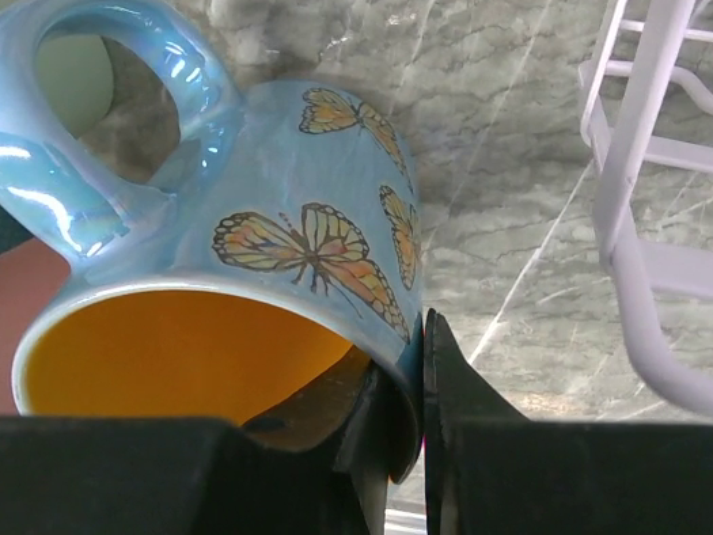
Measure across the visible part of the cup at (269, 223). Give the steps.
True span ≈ 9.2 cm
Endpoints: (22, 223), (417, 223)
Apparent span = 417 - 22 = 395 px
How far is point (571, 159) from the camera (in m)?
0.19
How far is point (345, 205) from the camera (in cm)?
13.0
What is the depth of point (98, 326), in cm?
12.1
